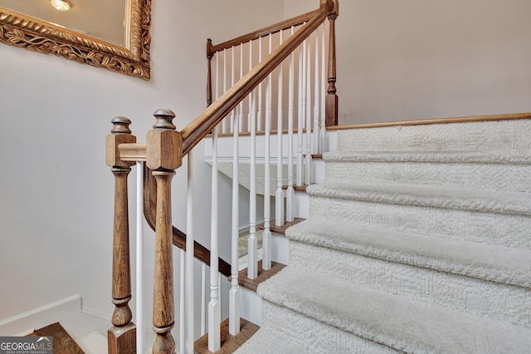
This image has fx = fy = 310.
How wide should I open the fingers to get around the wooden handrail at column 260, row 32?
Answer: 0.06 meters.
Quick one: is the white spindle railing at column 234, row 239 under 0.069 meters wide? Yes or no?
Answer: Yes.
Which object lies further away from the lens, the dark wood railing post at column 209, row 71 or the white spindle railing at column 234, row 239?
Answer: The dark wood railing post.
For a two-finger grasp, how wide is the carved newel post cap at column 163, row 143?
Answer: 0.11 meters.
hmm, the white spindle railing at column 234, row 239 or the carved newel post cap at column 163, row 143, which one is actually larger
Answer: The white spindle railing.
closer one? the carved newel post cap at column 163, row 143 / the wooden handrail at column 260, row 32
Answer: The carved newel post cap.
